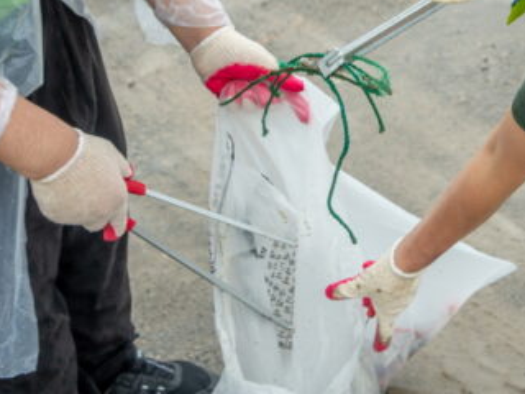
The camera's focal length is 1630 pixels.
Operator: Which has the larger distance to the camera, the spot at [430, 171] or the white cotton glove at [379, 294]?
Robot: The spot at [430, 171]
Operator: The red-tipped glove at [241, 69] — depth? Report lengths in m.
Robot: 2.04 m
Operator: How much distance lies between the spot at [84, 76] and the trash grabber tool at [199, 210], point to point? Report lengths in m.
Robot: 0.23 m
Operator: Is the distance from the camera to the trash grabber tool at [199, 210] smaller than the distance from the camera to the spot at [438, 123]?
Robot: Yes
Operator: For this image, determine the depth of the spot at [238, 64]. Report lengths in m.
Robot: 2.05 m
